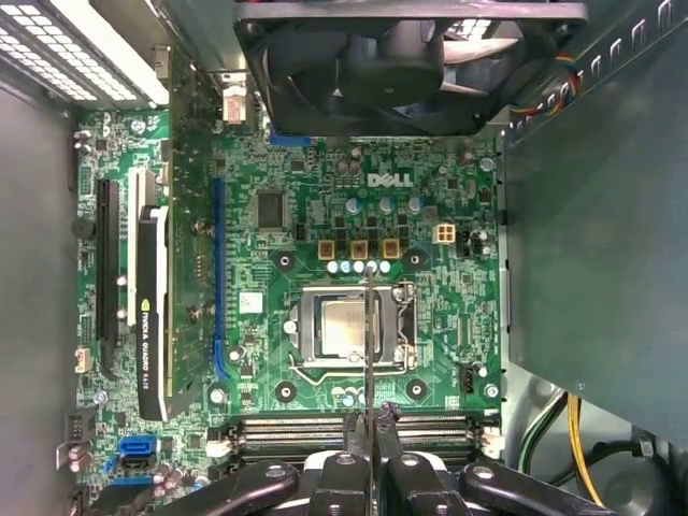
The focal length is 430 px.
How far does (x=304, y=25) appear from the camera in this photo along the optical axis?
4.30 inches

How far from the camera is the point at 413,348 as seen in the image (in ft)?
0.803

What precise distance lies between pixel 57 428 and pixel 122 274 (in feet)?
0.289

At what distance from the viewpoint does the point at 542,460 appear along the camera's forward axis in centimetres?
25.8

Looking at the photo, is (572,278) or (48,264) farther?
(48,264)

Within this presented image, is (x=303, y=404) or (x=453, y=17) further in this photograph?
(x=303, y=404)

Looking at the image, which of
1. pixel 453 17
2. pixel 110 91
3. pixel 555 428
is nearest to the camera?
pixel 453 17

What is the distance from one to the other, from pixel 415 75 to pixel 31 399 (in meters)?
0.231

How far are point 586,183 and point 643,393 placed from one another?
8.5 centimetres

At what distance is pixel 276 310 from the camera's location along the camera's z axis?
0.246 meters

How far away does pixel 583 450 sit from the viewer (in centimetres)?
25.8

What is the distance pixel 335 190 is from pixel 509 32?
0.132 metres

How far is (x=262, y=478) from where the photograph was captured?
98 mm

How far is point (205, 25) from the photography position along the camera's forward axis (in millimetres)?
167

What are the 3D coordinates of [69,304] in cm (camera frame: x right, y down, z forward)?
(-15.5, 2.3, 23.9)

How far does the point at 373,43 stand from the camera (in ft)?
0.441

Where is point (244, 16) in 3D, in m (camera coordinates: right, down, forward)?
(-0.024, -0.061, 0.105)

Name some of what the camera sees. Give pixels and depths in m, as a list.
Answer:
- black fan (409, 54): 0.135 m
- processor socket (333, 328): 0.240 m
- grey metal box (590, 215): 0.174 m
- dark expansion card (149, 313): 0.173 m
